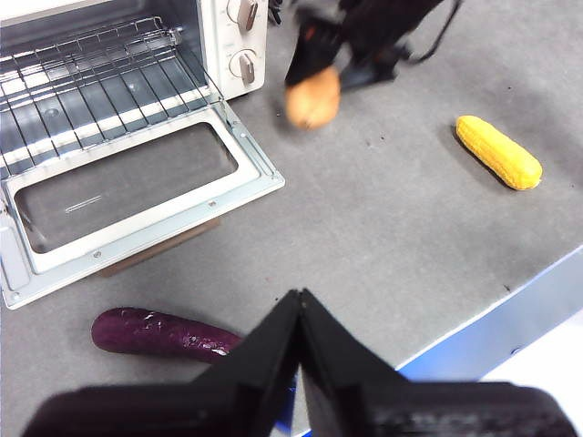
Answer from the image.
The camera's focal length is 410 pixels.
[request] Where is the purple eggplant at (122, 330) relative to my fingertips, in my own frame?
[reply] To get to the purple eggplant: 16.5 centimeters to the left, 16.2 centimeters down and 22.2 centimeters forward.
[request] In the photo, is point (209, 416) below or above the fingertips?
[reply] Point (209, 416) appears below the fingertips in the photo.
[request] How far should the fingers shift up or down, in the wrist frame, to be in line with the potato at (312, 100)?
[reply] Shift 3.0 centimeters up to line up.
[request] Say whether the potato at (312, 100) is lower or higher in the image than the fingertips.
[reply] In the image, the potato at (312, 100) appears higher than the fingertips.
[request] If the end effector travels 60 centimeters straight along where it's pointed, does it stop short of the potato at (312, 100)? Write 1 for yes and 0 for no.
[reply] 0
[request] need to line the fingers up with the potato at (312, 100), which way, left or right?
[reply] It's right for the potato at (312, 100).
